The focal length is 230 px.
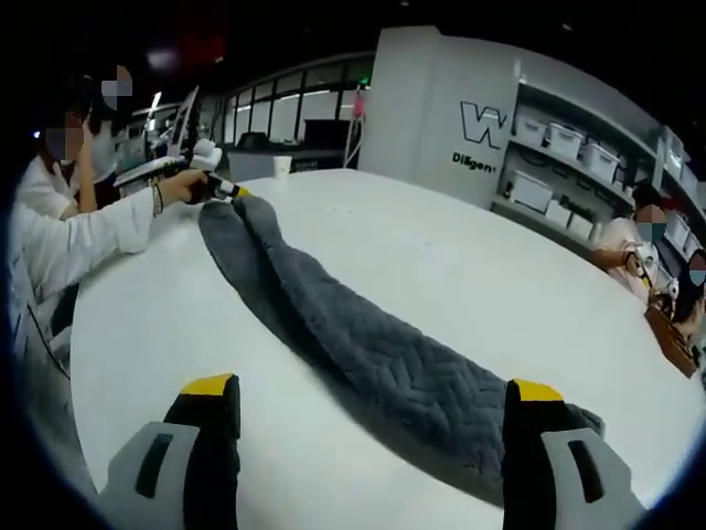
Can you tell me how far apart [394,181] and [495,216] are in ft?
1.552

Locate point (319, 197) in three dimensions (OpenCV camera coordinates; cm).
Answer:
(-13.4, -22.2, 63.0)

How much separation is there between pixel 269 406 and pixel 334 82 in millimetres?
4476

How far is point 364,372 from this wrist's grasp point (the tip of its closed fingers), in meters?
0.048

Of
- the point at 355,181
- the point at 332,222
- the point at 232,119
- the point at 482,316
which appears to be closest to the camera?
the point at 482,316

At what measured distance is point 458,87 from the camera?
181.7 cm

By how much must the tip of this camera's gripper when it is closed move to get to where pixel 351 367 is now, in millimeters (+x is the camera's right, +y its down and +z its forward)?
(-23, 17, 47)

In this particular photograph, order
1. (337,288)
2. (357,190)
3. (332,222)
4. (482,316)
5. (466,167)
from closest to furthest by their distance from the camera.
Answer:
(337,288), (482,316), (332,222), (357,190), (466,167)

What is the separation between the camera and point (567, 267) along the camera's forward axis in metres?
0.516

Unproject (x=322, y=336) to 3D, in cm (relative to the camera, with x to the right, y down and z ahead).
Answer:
(-3.8, 5.2, 19.4)

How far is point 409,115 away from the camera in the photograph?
85.65 inches

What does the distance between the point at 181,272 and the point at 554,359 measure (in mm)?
531

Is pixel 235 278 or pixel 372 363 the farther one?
pixel 235 278

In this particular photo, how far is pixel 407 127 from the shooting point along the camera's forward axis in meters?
2.261

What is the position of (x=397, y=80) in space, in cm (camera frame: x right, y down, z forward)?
(36.2, -226.5, 199.7)

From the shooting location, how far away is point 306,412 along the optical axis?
0.152 metres

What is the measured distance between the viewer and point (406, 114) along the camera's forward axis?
2.183m

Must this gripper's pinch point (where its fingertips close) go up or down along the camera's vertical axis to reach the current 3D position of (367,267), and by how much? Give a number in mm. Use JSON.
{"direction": "up", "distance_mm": 66}

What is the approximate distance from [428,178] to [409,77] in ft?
4.201

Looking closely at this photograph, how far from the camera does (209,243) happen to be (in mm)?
334

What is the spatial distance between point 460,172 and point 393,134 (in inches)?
35.32

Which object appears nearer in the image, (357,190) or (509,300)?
(509,300)

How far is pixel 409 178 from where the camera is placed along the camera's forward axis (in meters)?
2.552

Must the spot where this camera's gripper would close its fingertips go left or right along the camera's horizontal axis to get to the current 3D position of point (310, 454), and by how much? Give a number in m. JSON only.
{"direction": "left", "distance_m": 0.050}

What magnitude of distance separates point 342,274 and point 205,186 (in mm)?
394

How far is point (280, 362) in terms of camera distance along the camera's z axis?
0.610ft

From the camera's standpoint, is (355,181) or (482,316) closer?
(482,316)
